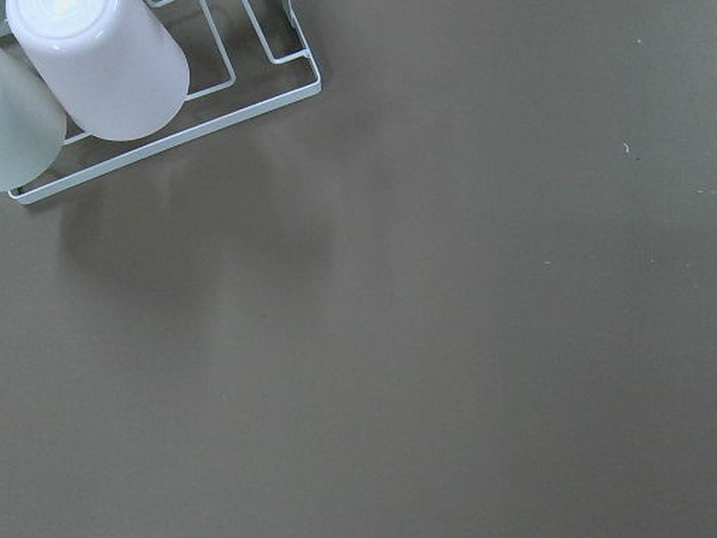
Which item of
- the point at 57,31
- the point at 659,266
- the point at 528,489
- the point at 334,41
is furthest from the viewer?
the point at 334,41

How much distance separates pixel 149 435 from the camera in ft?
1.409

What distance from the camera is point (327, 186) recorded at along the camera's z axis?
46.7 cm

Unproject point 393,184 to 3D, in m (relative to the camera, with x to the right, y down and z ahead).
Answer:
(0.025, -0.060, 0.467)

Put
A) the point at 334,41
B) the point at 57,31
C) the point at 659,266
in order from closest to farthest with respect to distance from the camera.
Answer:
the point at 57,31, the point at 659,266, the point at 334,41

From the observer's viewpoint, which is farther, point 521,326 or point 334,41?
point 334,41

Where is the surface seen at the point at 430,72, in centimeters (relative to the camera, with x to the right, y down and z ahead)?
(5.3, -14.4, 48.6)

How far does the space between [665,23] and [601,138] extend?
0.108 m

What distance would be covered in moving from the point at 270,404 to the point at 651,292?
0.893 feet

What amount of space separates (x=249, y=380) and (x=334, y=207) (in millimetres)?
132

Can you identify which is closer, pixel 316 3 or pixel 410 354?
pixel 410 354

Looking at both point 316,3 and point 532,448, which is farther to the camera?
point 316,3

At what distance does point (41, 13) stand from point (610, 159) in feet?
1.208

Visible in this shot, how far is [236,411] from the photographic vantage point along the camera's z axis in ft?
1.422

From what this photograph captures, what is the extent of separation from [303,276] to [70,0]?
0.214 meters

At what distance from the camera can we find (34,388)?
435mm

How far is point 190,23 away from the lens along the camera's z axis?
1.611 feet

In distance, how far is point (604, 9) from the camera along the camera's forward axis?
0.499 m

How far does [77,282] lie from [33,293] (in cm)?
3.0

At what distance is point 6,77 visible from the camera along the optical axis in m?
0.336

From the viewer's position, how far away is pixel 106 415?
432 millimetres

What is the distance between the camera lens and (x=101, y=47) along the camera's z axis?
318 mm

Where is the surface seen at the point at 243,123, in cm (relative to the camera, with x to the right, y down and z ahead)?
(-8.2, -10.4, 47.6)
